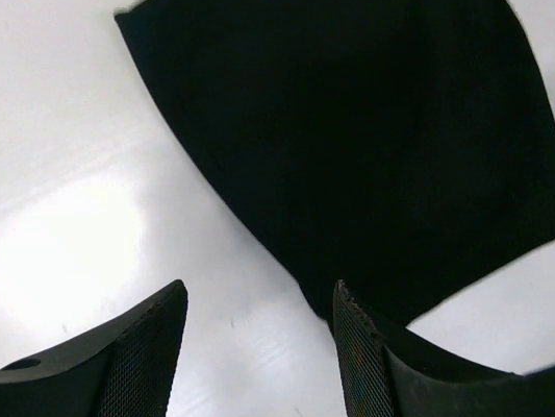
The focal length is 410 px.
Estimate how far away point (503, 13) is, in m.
0.352
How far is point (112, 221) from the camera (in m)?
0.315
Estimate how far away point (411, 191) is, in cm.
36.3
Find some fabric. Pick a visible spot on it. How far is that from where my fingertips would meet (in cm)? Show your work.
Where the fingertips would meet: pixel (257, 286), depth ≈ 14.9 cm
Fabric: pixel (370, 124), depth ≈ 34.8 cm
Forward = object depth - fingertip depth = 34.8 - 14.9 = 19.9 cm
Right of the fingertips ≈ 8.8 cm
Down from the fingertips ≈ -11.5 cm
Distance = √(forward² + right² + down²) = √(19.9² + 8.8² + (-11.5)²) = 24.6 cm
